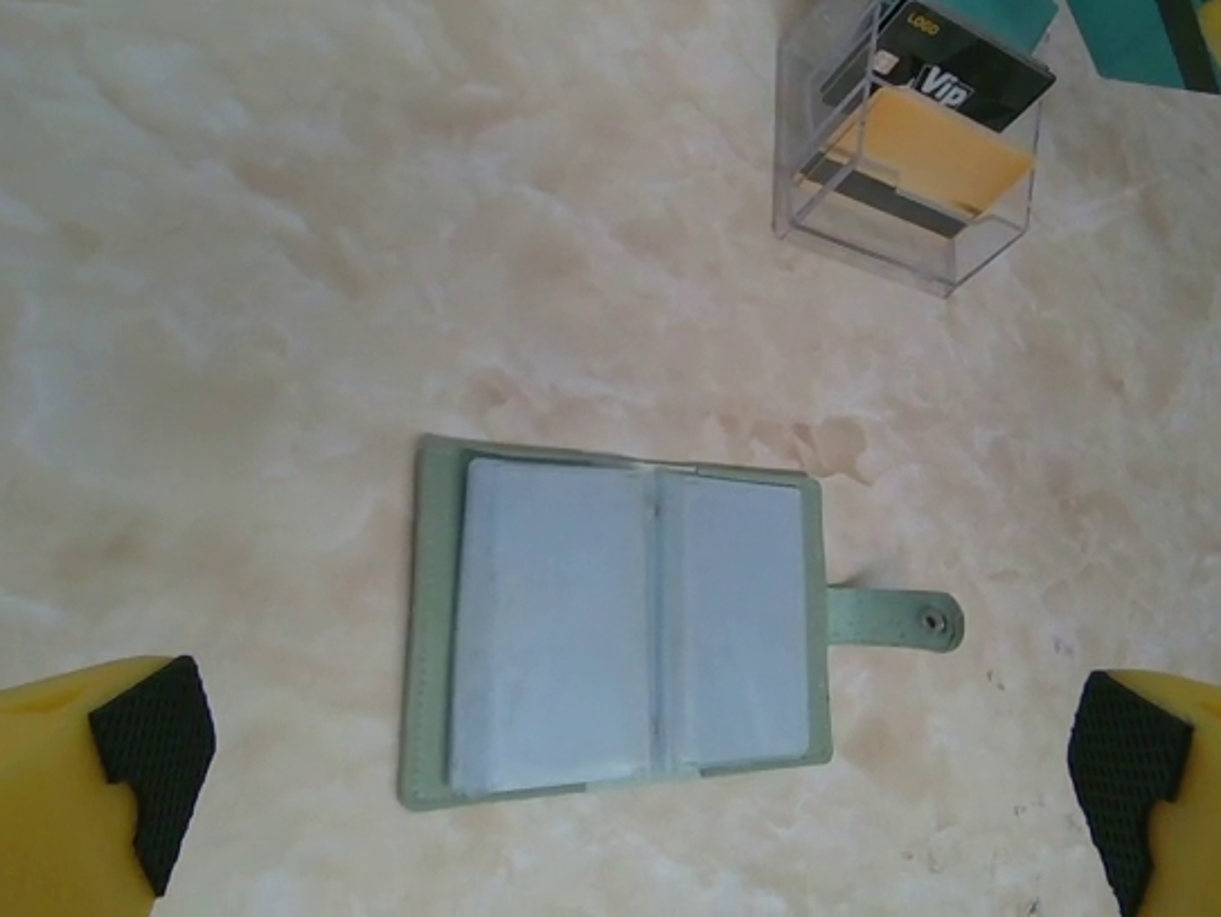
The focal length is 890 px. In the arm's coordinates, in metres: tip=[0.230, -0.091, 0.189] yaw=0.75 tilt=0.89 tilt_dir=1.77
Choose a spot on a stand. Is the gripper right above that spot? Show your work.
Stand: pixel (936, 262)
Spot straight below the gripper: (280, 659)
Gap right in the picture ≈ 0.268 m
Gap up in the picture ≈ 0.172 m
Picture right, in the arm's axes = (cos(yaw), sin(yaw)) = (cos(0.75), sin(0.75)) = (0.732, 0.682)
Picture up, in the arm's axes = (-sin(yaw), cos(yaw)) = (-0.682, 0.732)
Move = gap right · picture right + gap up · picture up = 0.268 · (0.732, 0.682) + 0.172 · (-0.682, 0.732) = (0.079, 0.309) m
New position = tip + move = (0.230, -0.091) + (0.079, 0.309) = (0.309, 0.218) m
Distance to move = √(0.079² + 0.309²) = 0.319 m
Lined up (within 0.02 m)? 0.319 ≥ 0.02, so no
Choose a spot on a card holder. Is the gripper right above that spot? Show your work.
Card holder: pixel (627, 625)
Spot straight below the gripper: (280, 659)
Gap right in the picture ≈ 0.105 m
Gap up in the picture ≈ 0.010 m
Picture right, in the arm's axes = (cos(yaw), sin(yaw)) = (cos(0.75), sin(0.75)) = (0.732, 0.682)
Picture up, in the arm's axes = (-sin(yaw), cos(yaw)) = (-0.682, 0.732)
Move = gap right · picture right + gap up · picture up = 0.105 · (0.732, 0.682) + 0.010 · (-0.682, 0.732) = (0.070, 0.079) m
New position = tip + move = (0.230, -0.091) + (0.070, 0.079) = (0.300, -0.012) m
Distance to move = √(0.070² + 0.079²) = 0.106 m
Lined up (within 0.02 m)? 0.106 ≥ 0.02, so no
